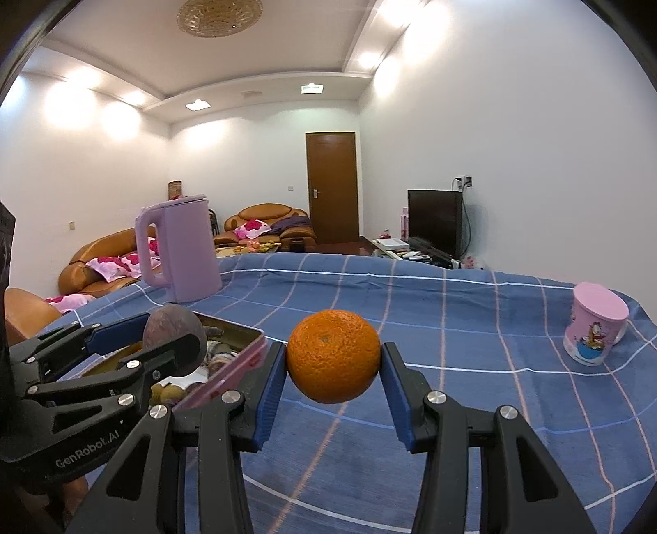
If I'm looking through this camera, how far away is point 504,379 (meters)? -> 0.211 m.
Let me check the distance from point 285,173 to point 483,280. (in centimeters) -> 428.2 cm.
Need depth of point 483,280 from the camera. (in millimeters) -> 354 mm.
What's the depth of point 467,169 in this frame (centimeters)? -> 139.6 cm.
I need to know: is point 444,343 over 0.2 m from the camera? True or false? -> True.
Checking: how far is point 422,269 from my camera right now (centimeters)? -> 40.3 cm.
